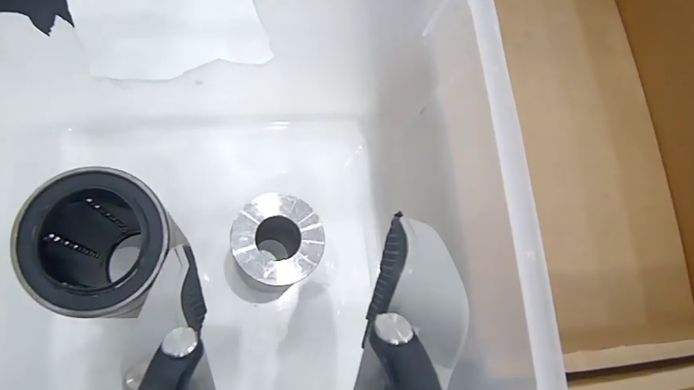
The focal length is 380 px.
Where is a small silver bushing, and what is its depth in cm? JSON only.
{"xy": [277, 234], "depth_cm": 15.7}
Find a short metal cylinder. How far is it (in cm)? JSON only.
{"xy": [93, 237], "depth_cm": 15.8}
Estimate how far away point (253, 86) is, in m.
0.184
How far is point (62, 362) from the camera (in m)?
0.176
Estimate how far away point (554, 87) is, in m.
0.237
